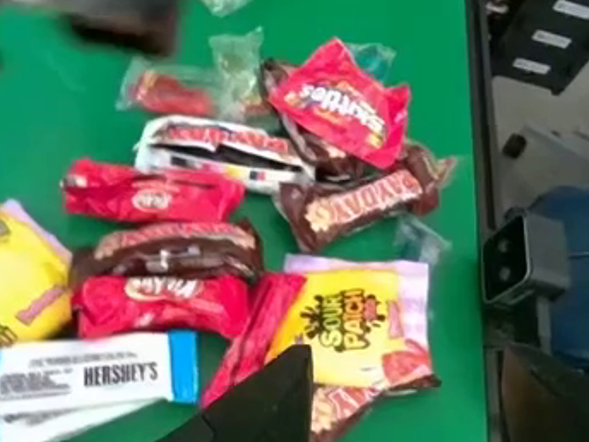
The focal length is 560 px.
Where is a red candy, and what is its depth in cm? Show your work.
Pixel: (120, 194)
Edges: (62, 186), (239, 205)
Span in pixels = sqrt((239 - 62)**2 + (205 - 186)**2) = 178 px
Actual span ~ 9.0 cm
Distance from the camera = focal length * actual span / span in pixels = 560 * 9.0 / 178 = 28.3 cm
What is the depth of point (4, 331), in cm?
24.5
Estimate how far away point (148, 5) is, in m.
0.103
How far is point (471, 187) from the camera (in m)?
0.366
